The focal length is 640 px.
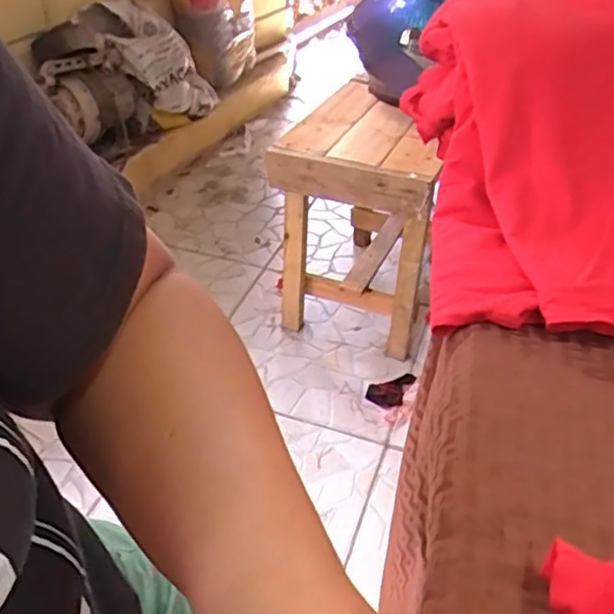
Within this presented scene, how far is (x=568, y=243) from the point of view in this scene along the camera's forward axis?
1.530 feet

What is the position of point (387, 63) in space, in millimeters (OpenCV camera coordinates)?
(152, -460, 1208)

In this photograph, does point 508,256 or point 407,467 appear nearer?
point 508,256

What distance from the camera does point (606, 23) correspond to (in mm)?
542

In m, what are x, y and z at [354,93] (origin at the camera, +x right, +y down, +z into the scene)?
(0.101, -0.454, 1.361)

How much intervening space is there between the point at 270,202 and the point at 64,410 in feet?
5.196

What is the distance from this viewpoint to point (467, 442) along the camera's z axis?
13.93 inches

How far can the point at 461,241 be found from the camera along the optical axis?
495 millimetres

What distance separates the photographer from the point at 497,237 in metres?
0.486

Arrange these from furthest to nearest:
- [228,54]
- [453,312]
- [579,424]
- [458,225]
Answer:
[228,54] > [458,225] > [453,312] > [579,424]

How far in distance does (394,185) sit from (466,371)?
716mm

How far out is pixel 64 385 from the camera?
0.231 meters

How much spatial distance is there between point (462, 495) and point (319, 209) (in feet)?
5.046

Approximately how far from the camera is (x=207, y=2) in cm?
192.5

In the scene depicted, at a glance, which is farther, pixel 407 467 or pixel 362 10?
pixel 362 10

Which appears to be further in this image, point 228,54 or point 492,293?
point 228,54

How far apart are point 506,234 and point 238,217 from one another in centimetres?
145.4

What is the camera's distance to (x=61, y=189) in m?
0.221

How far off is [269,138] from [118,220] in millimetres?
1990

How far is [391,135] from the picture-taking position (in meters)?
1.157

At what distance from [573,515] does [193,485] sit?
0.208 m

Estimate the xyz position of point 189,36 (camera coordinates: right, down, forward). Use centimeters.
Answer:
(-35.8, -82.6, 197.4)

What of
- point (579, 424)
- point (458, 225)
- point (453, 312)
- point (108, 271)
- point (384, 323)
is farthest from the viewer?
point (384, 323)
